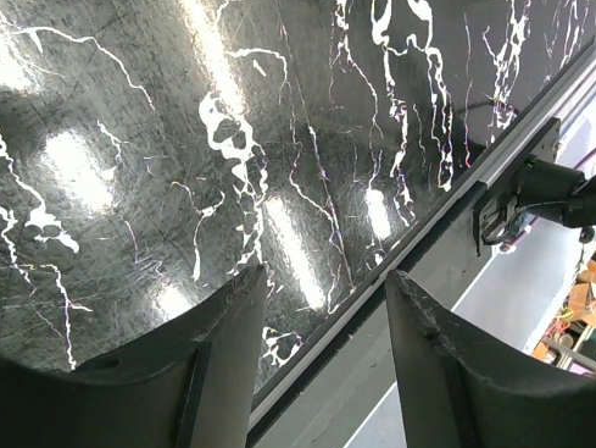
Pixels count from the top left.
The distance from the camera to the spot at pixel (187, 29) is 8.2 inches.
From where the picture was taken, the spot at pixel (427, 353) is about 3.5 inches away.
When the spot at pixel (432, 20) and the spot at pixel (183, 222) are compared by camera distance, the farther is the spot at pixel (432, 20).
The depth of the spot at pixel (289, 134) is 10.7 inches.
The estimated depth of the spot at pixel (60, 192) from the camera is 7.8 inches.
The depth at the spot at pixel (168, 23) is 8.0 inches.
